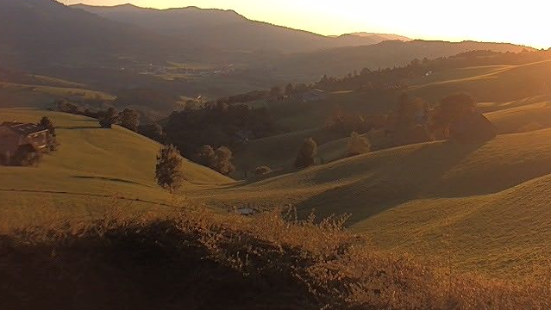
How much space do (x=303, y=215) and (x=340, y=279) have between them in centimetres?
4156

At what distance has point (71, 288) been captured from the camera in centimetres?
999

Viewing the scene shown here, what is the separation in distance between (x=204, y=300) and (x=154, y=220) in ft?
6.15

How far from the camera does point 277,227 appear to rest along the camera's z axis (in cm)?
1098

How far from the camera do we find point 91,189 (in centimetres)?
6512

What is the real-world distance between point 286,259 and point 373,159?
205ft

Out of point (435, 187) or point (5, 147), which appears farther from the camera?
point (5, 147)

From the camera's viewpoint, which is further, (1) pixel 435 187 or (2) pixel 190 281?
(1) pixel 435 187

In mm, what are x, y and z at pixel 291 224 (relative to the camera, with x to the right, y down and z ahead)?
(281, 1221, 11561)

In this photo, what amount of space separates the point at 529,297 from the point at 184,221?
5.36m

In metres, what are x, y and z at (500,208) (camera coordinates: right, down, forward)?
(13.61, 3.27, 40.26)

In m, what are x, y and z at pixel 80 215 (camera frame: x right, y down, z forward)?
(-3.62, 1.13, 12.09)

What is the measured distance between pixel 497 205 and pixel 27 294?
3597 centimetres

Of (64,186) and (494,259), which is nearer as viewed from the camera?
(494,259)

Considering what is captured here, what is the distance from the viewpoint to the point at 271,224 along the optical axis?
11182mm

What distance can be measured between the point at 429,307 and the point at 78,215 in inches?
257

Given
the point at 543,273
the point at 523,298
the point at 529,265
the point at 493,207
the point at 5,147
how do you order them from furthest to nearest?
the point at 5,147 > the point at 493,207 > the point at 529,265 > the point at 543,273 > the point at 523,298

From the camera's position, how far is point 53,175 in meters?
70.0

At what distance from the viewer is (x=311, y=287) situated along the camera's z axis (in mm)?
9556

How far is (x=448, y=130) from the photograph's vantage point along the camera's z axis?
70.4 m

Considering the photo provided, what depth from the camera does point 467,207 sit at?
142 feet

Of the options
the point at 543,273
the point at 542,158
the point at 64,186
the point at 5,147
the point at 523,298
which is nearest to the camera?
the point at 523,298

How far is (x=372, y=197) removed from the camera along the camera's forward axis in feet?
181
